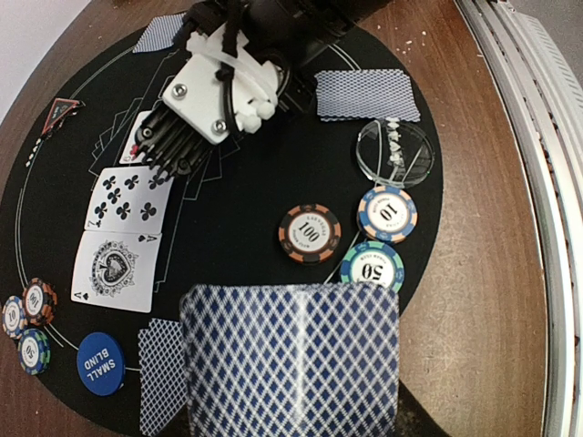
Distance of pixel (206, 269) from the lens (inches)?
Roughly 8.0 inches.

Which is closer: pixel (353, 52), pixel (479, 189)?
Should be pixel (479, 189).

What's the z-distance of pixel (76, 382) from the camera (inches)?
Depth: 7.0 inches.

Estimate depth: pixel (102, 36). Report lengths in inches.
The depth is 13.9 inches.

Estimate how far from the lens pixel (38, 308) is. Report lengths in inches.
About 7.4 inches from the camera.

